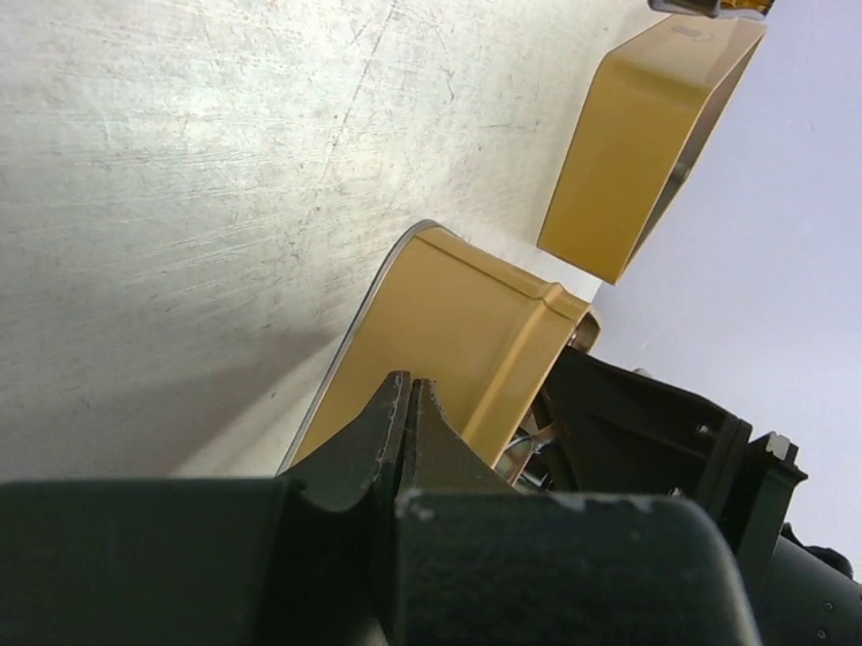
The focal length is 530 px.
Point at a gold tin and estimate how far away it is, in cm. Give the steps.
Position in the image: (473, 337)
Edge pixels: (352, 337), (521, 420)
Apparent size = √((521 − 352)² + (420 − 337)²) = 188 px
Real size ≈ 5.6 cm
Distance = focal length × real size / apparent size = 530 × 5.6 / 188 = 15.8 cm
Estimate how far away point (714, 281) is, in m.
0.763
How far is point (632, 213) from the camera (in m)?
0.263
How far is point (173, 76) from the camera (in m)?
0.075
